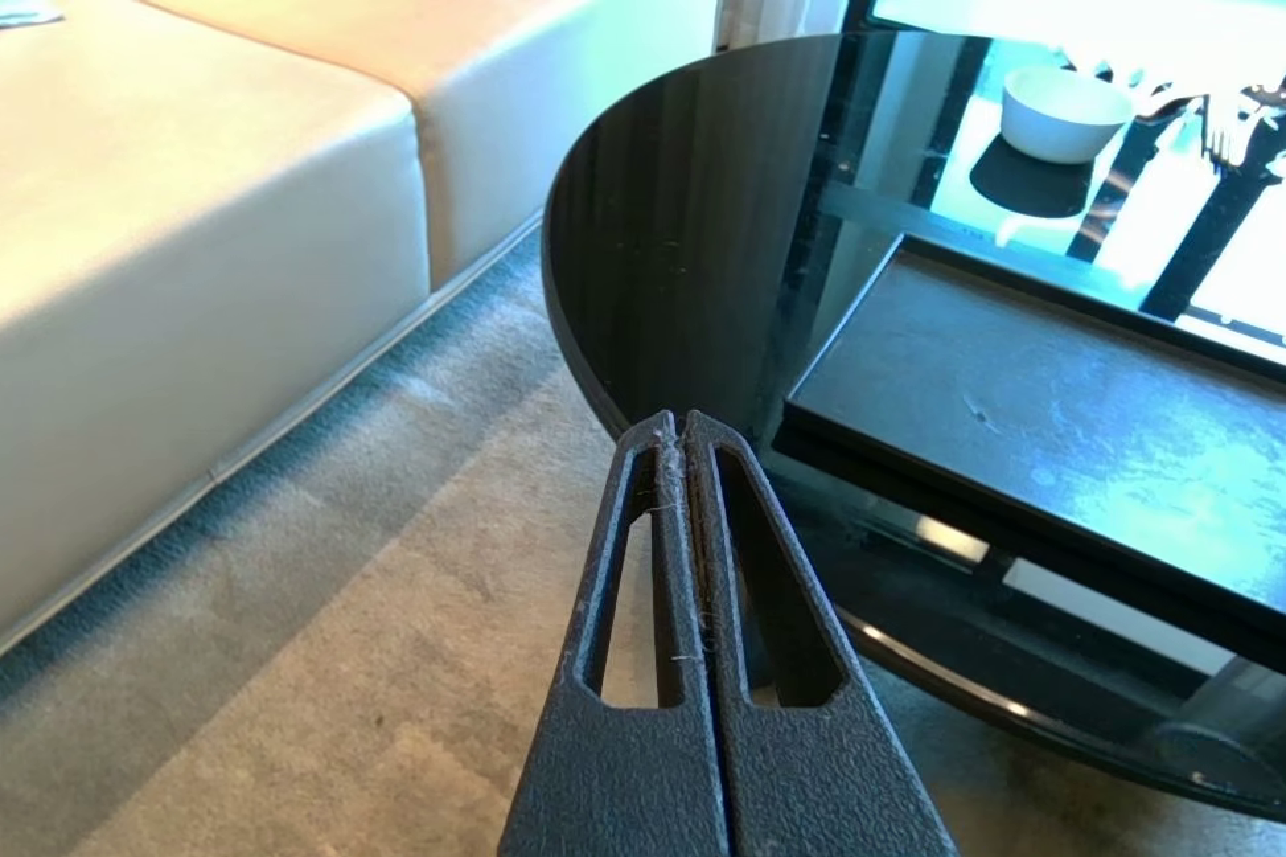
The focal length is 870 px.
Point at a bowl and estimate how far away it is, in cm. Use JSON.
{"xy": [1065, 107], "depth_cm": 85.3}
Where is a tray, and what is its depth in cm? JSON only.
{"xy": [1166, 464], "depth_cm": 53.3}
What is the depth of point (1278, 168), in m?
0.832
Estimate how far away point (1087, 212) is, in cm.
76.2
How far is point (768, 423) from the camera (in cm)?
54.4
